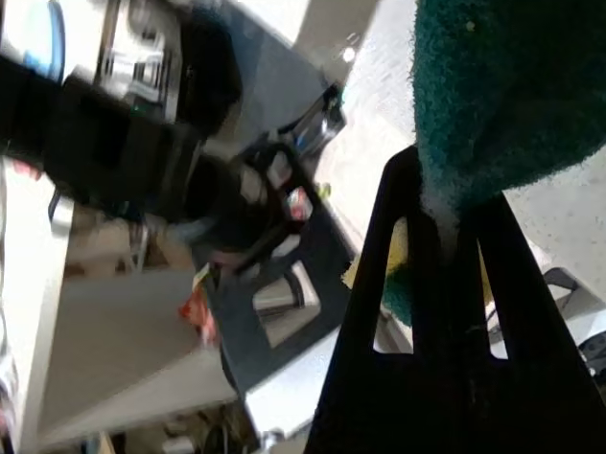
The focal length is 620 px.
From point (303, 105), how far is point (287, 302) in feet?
4.931

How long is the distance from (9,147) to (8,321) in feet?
4.437

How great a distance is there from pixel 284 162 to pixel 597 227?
1.127 feet

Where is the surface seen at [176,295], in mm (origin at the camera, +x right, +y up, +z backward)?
(-404, -222, -2104)

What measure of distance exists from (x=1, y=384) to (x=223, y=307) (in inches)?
47.61

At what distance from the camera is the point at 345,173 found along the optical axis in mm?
1829

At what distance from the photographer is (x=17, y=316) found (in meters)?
1.551

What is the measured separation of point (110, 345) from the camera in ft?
6.053

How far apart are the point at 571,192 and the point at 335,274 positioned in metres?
0.255

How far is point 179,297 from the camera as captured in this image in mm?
2096

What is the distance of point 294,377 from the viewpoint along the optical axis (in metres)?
0.536

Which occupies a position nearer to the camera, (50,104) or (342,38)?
(50,104)

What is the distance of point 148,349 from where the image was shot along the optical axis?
1866 millimetres

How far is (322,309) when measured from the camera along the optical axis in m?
0.549

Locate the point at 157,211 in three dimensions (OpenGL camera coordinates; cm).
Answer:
(-10.8, 1.2, -48.4)

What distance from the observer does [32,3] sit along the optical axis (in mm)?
1302

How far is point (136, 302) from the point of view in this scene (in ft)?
6.646

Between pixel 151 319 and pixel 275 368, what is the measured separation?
58.87 inches

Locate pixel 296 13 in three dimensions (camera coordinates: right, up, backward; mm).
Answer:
(-5, 201, -579)
